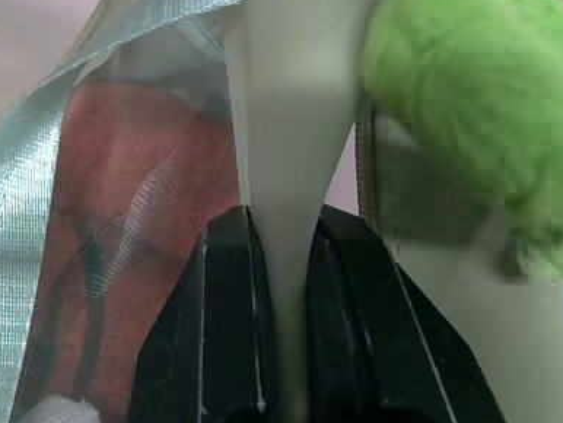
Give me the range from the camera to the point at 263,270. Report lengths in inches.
It's 2.8 in away.
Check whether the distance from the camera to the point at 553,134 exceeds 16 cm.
no
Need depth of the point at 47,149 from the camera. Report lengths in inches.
5.2 in or so.
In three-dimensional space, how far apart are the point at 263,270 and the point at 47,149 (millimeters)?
They're about 84 mm apart.
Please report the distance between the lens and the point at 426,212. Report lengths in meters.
0.099 m from the camera.
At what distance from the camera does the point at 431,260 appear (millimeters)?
About 102 mm from the camera.
